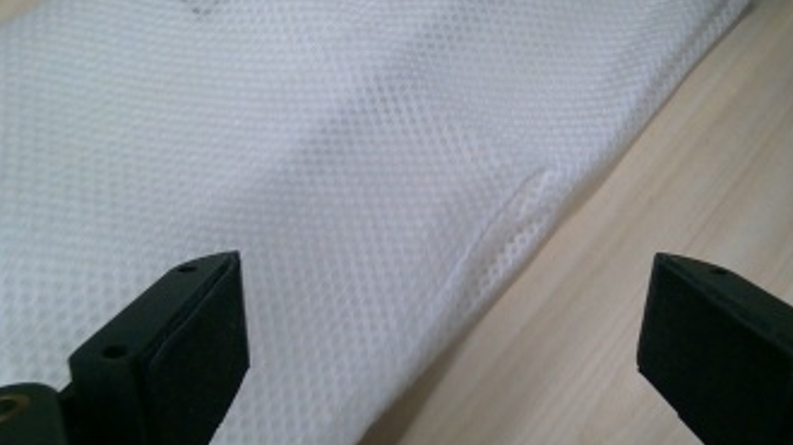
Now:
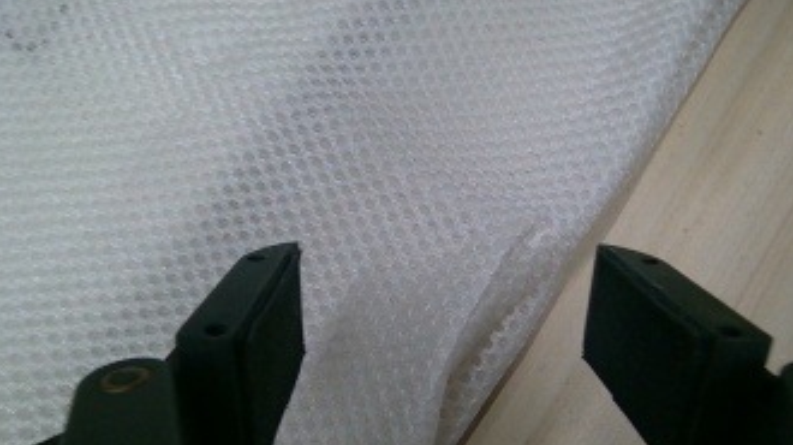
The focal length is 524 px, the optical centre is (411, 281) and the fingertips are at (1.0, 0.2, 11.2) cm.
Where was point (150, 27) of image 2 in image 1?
[293, 10]
